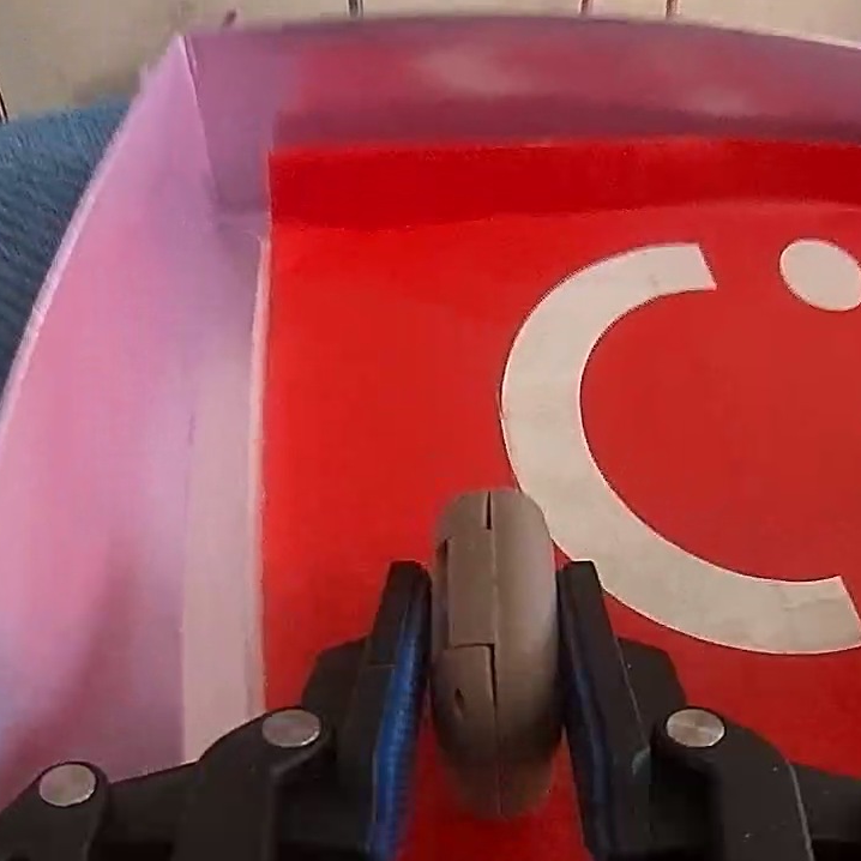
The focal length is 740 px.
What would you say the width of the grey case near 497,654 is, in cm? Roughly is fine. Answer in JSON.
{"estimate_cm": 2}
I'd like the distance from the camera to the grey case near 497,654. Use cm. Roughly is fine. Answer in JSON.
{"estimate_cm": 10}
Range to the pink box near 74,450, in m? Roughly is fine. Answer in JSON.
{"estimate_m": 0.11}
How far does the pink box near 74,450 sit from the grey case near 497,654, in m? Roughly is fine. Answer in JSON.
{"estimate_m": 0.08}
